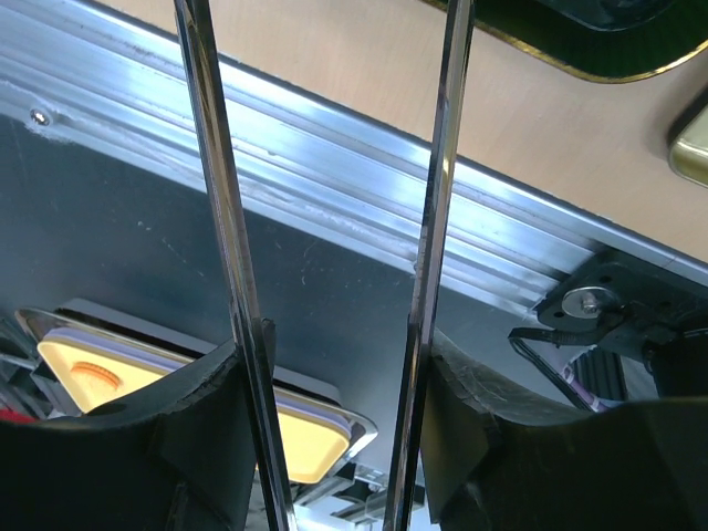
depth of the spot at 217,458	8.3 centimeters
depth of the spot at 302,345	37.9 centimeters
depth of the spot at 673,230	21.4 centimeters
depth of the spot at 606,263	25.0 centimeters
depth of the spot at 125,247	32.5 centimeters
